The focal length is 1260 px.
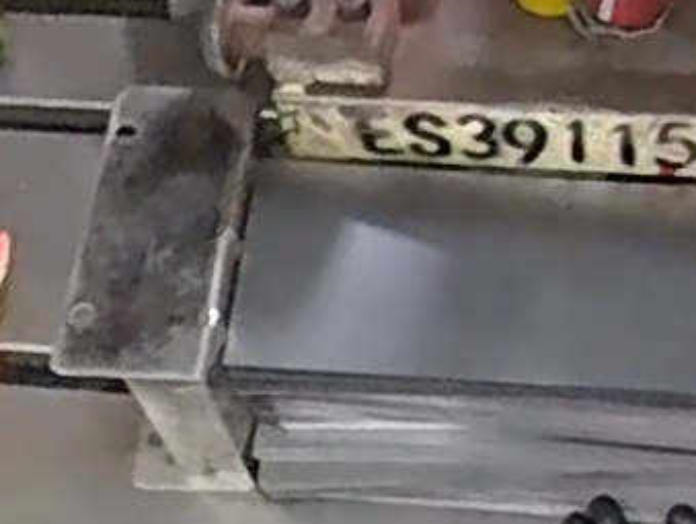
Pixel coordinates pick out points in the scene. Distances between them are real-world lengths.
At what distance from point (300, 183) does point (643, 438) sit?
0.723 ft

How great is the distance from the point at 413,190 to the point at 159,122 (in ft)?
0.432

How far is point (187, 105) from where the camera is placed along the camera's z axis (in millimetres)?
668

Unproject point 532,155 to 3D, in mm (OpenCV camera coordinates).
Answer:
(96, -55, 660)

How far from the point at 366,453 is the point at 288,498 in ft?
0.163

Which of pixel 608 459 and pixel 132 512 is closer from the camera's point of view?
pixel 608 459

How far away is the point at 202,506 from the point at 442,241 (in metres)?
0.197

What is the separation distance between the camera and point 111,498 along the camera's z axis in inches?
27.53

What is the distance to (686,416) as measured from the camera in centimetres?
59.9

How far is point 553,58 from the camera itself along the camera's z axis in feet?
2.128

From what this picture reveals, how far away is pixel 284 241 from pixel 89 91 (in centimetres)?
30.0

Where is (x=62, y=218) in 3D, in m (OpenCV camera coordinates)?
(-0.174, -0.025, 0.811)

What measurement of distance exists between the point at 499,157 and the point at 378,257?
0.292ft

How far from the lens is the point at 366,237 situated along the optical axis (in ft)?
2.107

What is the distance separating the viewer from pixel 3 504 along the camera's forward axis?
0.713 metres

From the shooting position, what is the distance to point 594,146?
2.139 ft

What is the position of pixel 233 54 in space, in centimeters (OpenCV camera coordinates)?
(-5.6, -10.3, 66.1)

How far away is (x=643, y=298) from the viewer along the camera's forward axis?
2.053ft

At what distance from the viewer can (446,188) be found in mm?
658
